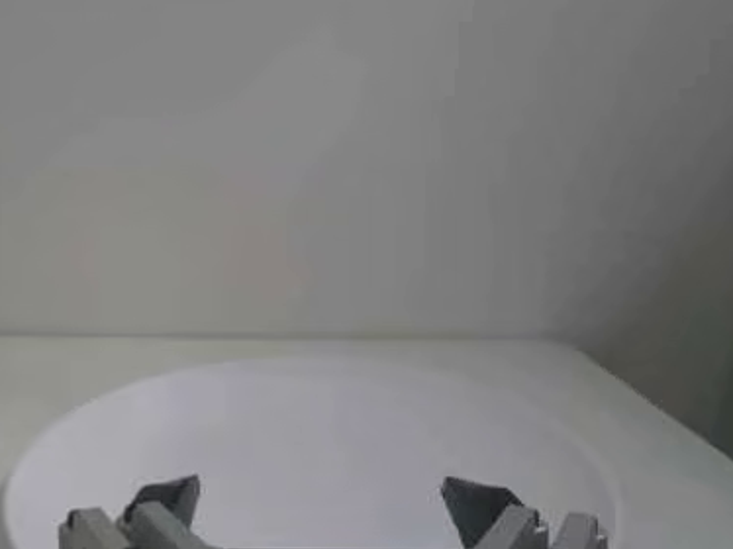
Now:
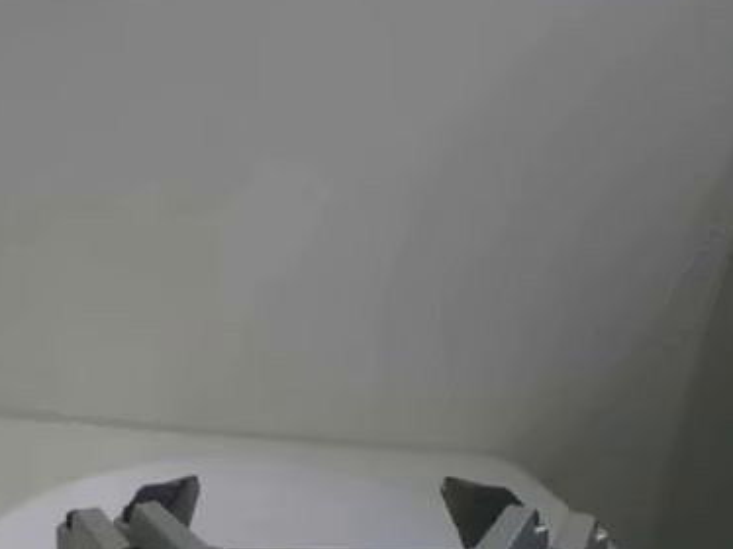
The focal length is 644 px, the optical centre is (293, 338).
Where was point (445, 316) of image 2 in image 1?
[489, 197]
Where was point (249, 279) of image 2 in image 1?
[282, 176]
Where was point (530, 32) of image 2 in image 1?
out of view
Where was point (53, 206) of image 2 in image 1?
[77, 121]
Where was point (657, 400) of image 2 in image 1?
[722, 268]
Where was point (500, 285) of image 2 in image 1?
[547, 158]
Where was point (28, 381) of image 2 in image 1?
[75, 300]
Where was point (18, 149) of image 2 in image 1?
[35, 64]
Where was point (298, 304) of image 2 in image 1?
[334, 198]
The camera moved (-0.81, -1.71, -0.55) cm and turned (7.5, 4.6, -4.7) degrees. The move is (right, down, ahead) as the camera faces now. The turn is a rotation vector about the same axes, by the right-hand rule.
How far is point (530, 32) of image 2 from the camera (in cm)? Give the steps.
Match in image 1: out of view, so can't triangulate
Estimated depth ≈ 59.8 cm
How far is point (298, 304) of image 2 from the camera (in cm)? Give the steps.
Match in image 1: (334, 198)
Lens distortion: small
Without the rotation = (334, 198) rotated by (-7.5, -4.6, 4.7) degrees = (290, 286)
Parallax in y = 286 − 304 = -18 px
Pixels from centre = 286 − 338 = -52 px
Depth = (focal length × move down − pixels from centre × move ahead) / parallax = (644 × (-1.71) − (-52) × (-0.55)) / (-18) = (-1101.24 − 28.6) / (-18) = -1129.84 / (-18) = 62.8 cm
